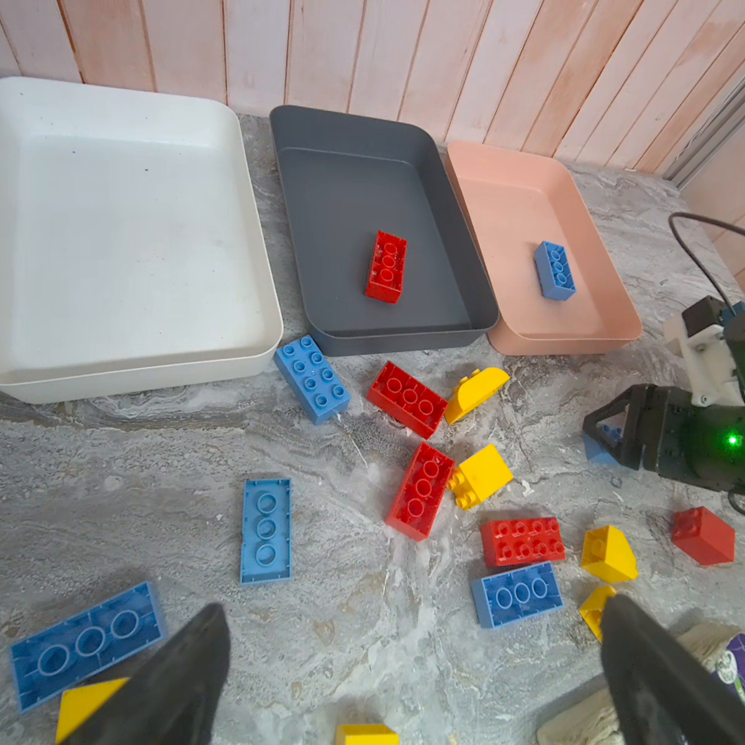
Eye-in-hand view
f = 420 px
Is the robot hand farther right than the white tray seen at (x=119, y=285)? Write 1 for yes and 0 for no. 1
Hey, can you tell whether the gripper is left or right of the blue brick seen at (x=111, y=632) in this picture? Right
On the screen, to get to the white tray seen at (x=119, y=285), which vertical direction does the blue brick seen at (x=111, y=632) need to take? Up
